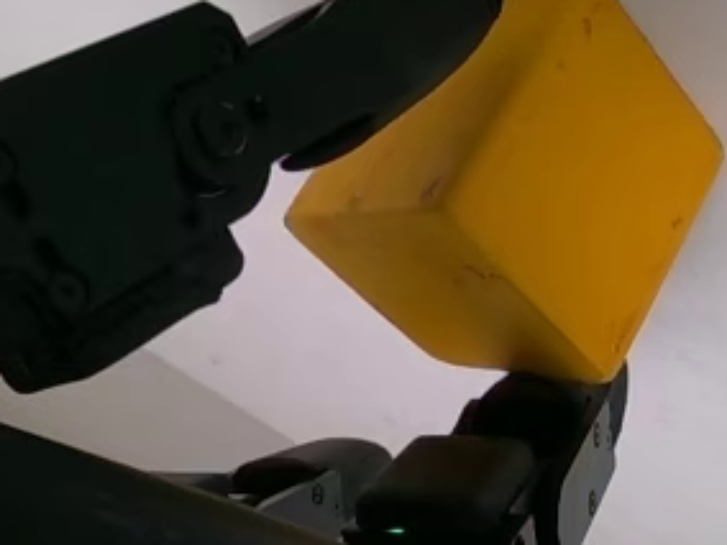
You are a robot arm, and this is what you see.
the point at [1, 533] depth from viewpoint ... 6 cm
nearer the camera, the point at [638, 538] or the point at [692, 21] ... the point at [692, 21]
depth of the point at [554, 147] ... 15 cm
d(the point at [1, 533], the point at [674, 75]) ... 14 cm
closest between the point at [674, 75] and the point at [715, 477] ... the point at [674, 75]
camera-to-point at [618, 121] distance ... 16 cm
